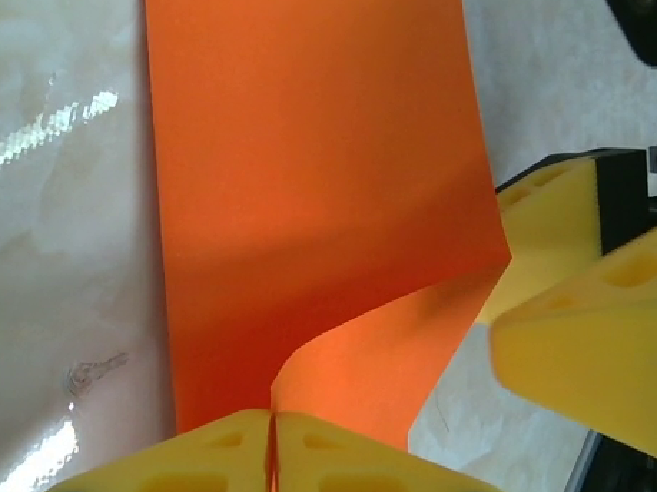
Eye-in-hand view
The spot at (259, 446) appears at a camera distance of 3 inches.
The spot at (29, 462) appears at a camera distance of 4 inches.
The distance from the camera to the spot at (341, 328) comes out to 6 inches.
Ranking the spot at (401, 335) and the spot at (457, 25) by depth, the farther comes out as the spot at (457, 25).
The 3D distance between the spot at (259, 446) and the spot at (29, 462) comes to 2 inches.
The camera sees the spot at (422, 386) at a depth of 6 inches.
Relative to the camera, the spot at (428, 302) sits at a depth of 6 inches.
